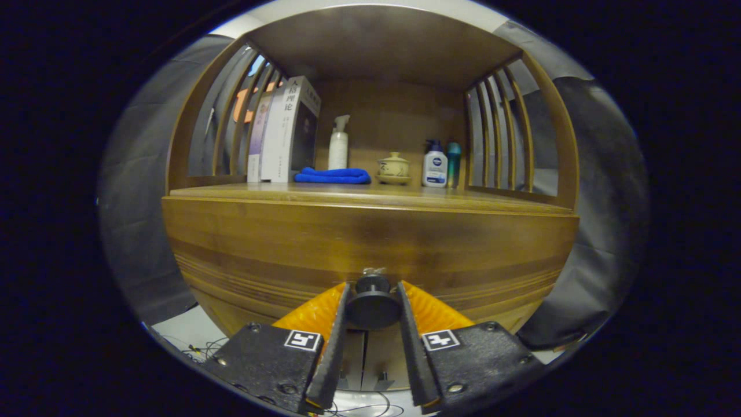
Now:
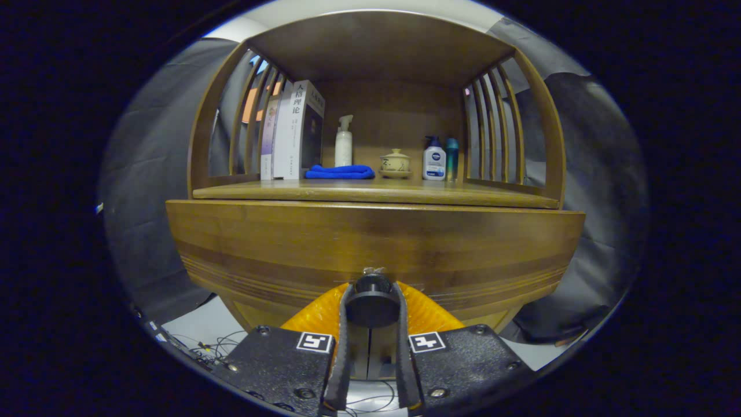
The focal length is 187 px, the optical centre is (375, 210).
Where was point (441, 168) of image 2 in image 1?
[442, 174]
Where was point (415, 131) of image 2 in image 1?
[415, 135]
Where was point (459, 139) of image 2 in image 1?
[461, 144]
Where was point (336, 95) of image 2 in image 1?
[332, 95]
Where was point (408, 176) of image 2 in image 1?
[407, 182]
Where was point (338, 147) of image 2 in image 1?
[333, 149]
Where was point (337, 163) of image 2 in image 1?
[330, 166]
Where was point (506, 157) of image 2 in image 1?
[514, 163]
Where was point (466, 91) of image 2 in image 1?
[469, 95]
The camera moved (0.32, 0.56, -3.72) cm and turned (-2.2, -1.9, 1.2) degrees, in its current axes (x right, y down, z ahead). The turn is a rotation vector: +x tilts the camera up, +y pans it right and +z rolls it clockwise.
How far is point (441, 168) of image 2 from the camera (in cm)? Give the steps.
Match in image 1: (442, 174)
Lens distortion: too large to triangulate
Depth by eye ≈ 46.7 cm
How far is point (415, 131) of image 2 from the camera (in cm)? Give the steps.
Match in image 1: (415, 135)
Lens distortion: too large to triangulate
Depth by eye ≈ 48.4 cm
